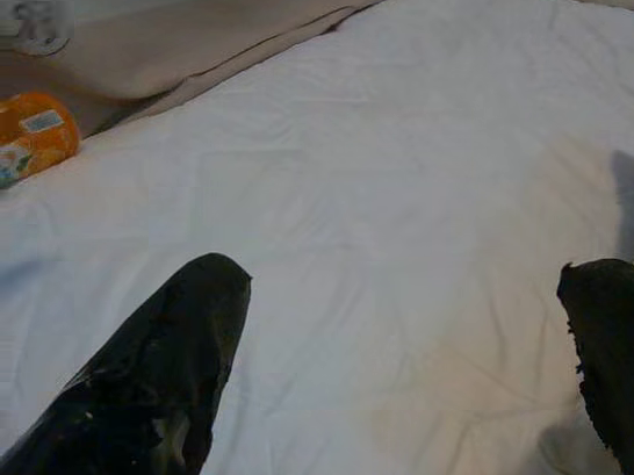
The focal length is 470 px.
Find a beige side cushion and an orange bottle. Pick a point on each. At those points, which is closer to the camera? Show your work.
Beige side cushion: at (231, 35), depth ≈ 52.2 cm
Orange bottle: at (36, 135), depth ≈ 35.4 cm
Depths: 35.4 < 52.2
Closer: orange bottle
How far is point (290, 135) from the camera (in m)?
0.440
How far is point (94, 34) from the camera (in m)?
0.395
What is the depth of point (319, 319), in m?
0.298
